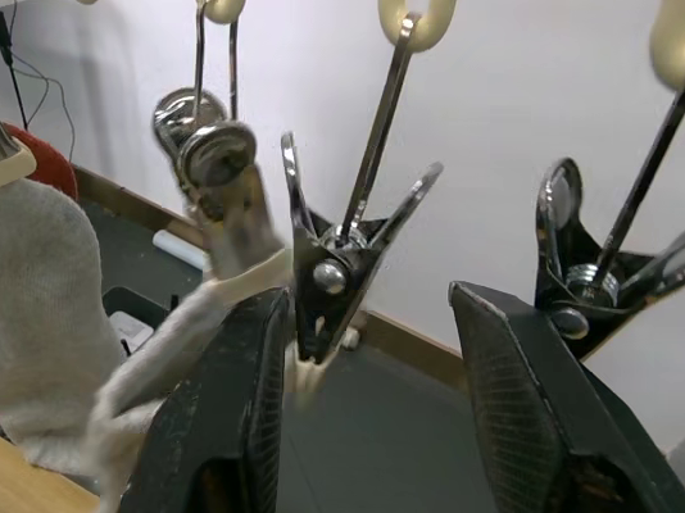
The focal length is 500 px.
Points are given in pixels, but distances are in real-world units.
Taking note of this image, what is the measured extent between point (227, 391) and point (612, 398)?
0.170 ft

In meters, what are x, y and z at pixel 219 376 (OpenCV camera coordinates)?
(-0.017, 0.017, 0.071)

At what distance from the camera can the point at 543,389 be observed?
6.8 centimetres

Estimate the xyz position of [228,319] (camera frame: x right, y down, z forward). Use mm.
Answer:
(-20, 11, 86)

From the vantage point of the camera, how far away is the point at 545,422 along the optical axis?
0.07m

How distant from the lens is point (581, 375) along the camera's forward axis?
7.0 cm

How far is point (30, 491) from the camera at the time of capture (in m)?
0.28

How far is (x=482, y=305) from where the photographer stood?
0.293 ft

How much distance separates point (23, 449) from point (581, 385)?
0.32m

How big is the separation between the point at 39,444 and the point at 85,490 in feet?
0.12

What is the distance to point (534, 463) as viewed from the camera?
0.07m

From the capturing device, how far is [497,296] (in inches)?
3.66

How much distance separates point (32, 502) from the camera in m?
0.28

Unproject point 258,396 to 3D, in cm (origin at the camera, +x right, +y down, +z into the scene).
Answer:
(-1.1, 1.9, 6.7)

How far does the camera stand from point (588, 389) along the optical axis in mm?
68
